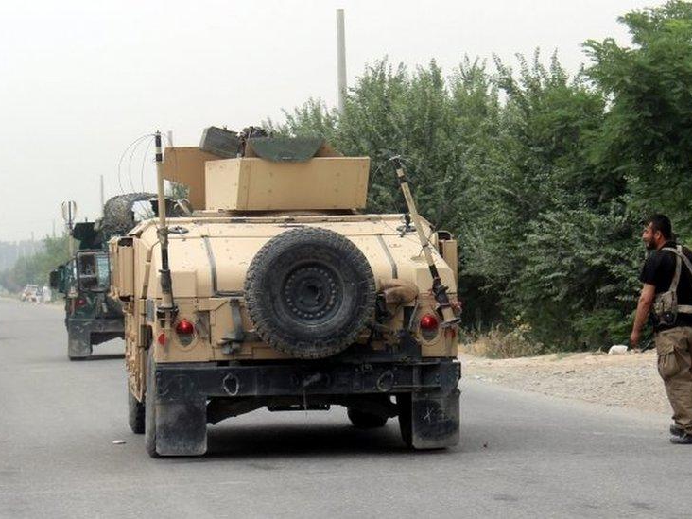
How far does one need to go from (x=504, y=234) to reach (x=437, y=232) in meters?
18.3

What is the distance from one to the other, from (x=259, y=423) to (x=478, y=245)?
17.4 metres

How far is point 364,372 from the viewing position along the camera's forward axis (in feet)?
41.0

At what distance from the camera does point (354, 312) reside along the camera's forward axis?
1206 cm

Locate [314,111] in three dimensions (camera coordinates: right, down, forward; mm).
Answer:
(-871, -4081, 45339)

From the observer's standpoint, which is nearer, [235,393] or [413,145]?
[235,393]

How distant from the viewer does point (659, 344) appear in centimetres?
1312

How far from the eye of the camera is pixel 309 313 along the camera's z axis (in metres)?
12.2

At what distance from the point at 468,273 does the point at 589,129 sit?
5.68m

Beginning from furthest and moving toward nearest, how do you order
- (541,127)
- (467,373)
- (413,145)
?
(413,145)
(541,127)
(467,373)

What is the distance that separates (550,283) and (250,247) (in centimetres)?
1749

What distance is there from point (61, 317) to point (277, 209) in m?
62.2

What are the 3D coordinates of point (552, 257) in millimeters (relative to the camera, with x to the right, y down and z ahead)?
(3693, -34, 29513)

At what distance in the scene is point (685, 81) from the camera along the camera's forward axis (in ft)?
82.5

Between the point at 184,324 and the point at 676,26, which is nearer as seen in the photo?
the point at 184,324

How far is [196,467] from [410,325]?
194 centimetres

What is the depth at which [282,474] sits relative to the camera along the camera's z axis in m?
11.6

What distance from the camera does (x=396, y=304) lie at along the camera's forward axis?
12.6 m

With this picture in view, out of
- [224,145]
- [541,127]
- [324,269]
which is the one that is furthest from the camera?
[541,127]

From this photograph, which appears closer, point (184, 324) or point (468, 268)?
point (184, 324)

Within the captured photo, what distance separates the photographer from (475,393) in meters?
20.0

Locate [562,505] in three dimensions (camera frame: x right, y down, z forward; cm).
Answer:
(129, 146, 982)

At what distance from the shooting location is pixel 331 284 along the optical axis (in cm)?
1216
